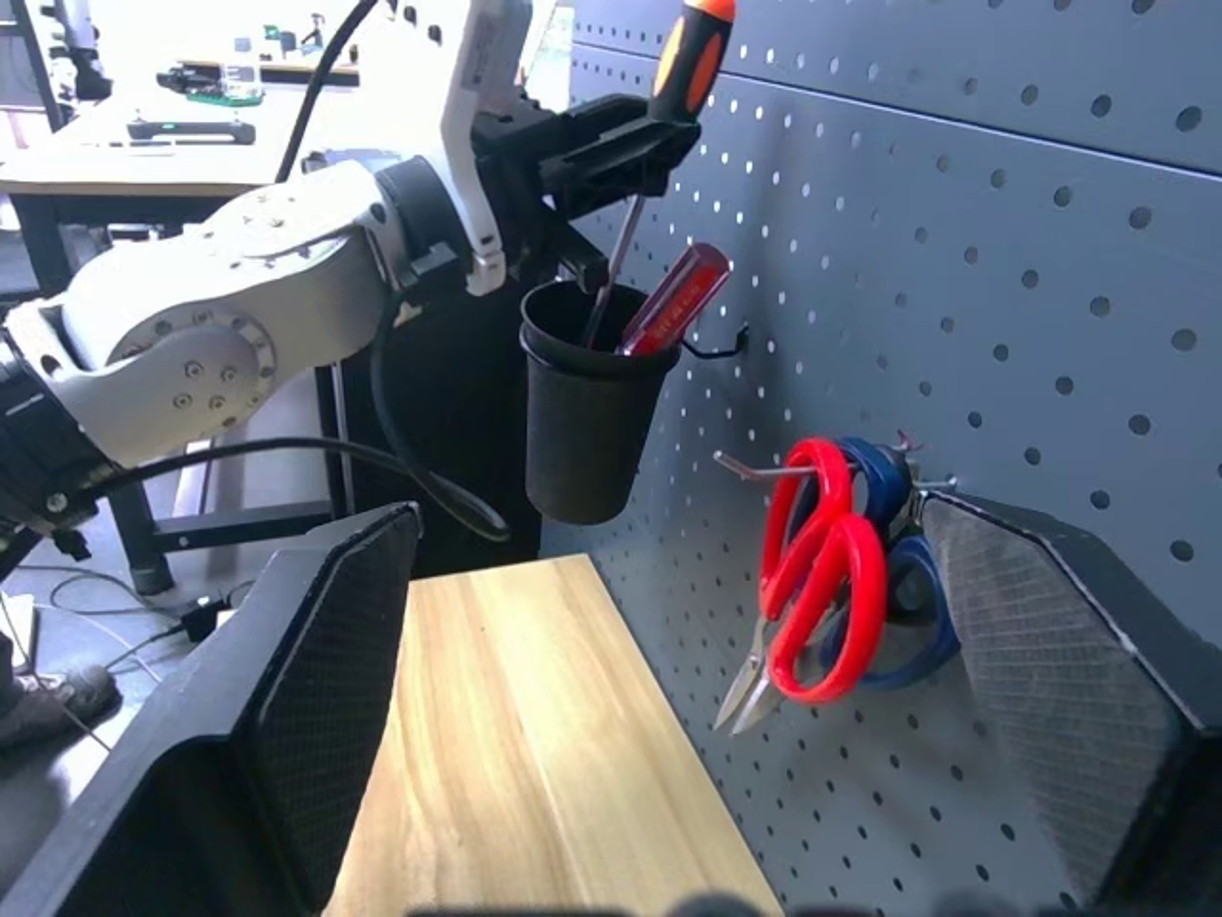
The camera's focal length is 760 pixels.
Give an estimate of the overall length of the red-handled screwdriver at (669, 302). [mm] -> 60
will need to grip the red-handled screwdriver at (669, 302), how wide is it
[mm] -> 22
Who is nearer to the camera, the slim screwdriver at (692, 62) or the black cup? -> slim screwdriver
